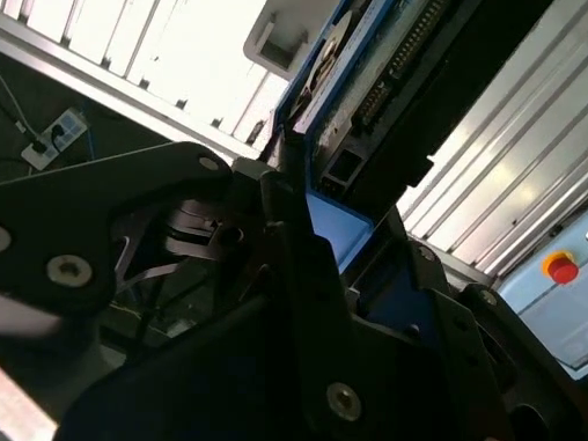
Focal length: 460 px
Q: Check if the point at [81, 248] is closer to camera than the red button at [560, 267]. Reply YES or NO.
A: YES
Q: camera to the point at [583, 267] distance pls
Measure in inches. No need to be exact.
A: ~21 inches
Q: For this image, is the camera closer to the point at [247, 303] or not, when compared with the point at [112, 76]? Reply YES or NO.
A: YES
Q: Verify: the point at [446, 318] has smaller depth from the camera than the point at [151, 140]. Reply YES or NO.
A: YES
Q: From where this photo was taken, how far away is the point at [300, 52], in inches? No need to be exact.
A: ~17 inches
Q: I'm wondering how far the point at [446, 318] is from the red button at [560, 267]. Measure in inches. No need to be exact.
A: ~19 inches
